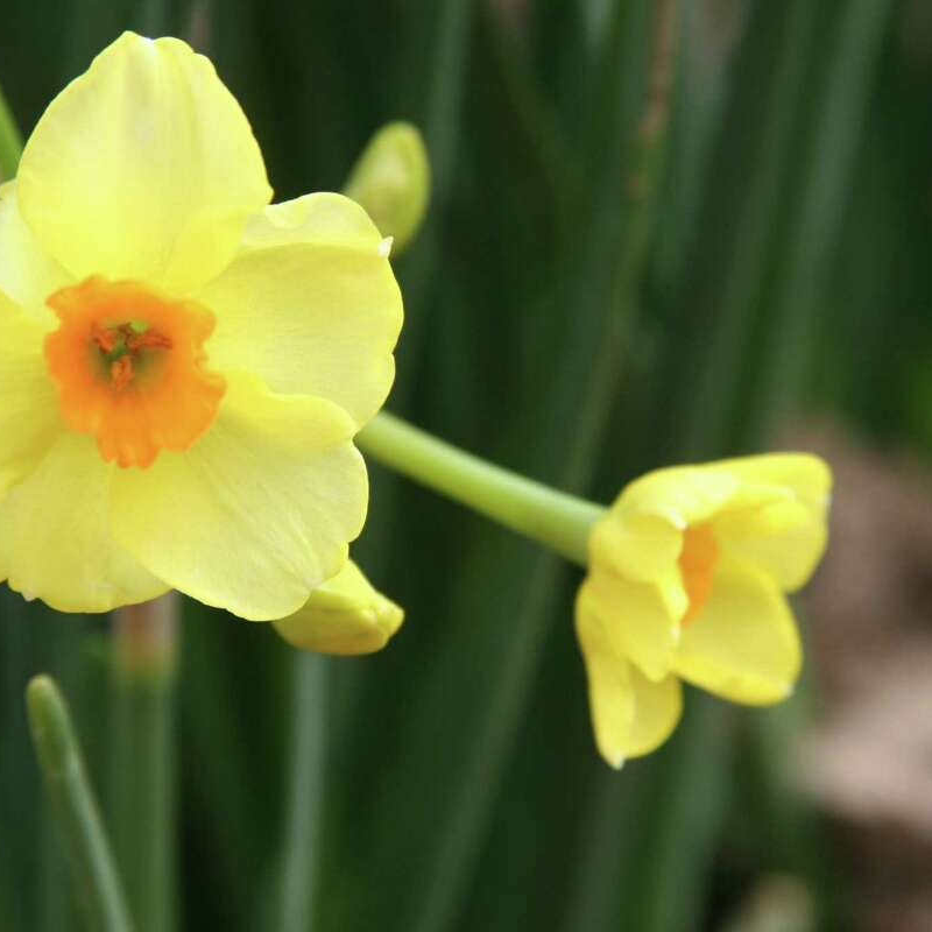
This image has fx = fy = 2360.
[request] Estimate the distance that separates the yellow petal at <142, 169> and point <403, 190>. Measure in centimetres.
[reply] That's roughly 4.6cm.
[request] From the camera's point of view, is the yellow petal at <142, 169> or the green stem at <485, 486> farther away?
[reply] The green stem sits farther back.
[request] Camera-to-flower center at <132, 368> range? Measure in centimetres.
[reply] Close to 19.4cm.
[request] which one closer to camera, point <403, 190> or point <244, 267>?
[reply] Point <244, 267> is in front.
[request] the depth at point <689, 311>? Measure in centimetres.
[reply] That's 28.7cm.
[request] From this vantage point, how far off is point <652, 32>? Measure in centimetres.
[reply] I'd estimate 25.7cm.
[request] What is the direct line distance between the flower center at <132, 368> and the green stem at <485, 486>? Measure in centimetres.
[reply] It comes to 3.8cm.
